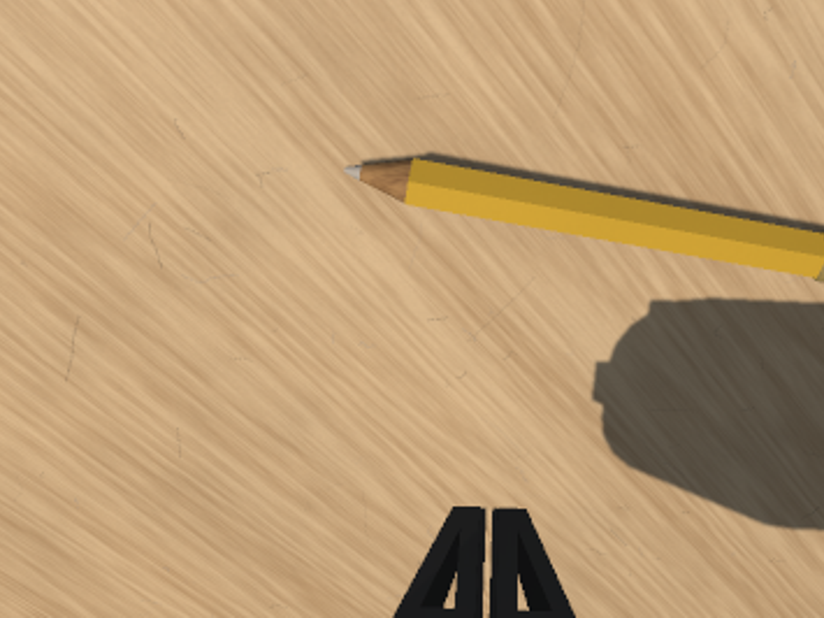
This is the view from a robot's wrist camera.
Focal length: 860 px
From the hand camera's perspective, the pencil at column 623, row 219 is offset from the gripper centerline by 0.01 meters up.
The sideways and vertical offset from the gripper's axis to the surface at column 353, row 75 is 0.02 meters left and 0.03 meters up.
The remaining forward travel before the fingers are even with the pencil at column 623, row 219 is 0.05 meters.
The left-right offset of the pencil at column 623, row 219 with respect to the end effector is 0.02 meters right.
